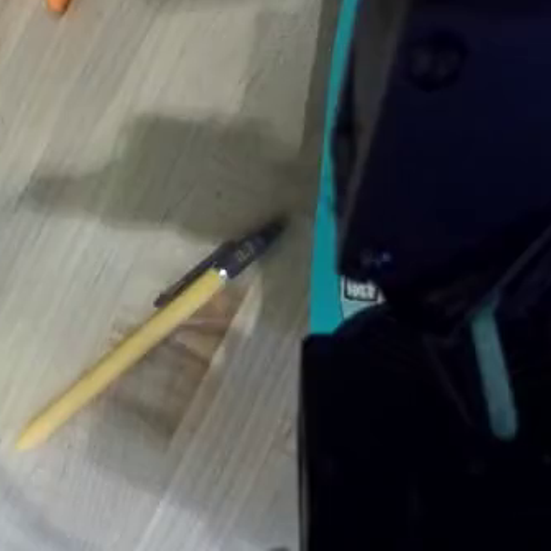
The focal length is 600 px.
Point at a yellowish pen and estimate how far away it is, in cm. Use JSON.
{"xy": [201, 285], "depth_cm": 25.7}
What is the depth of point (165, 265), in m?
0.26
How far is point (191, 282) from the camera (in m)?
0.26
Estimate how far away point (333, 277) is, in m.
0.25
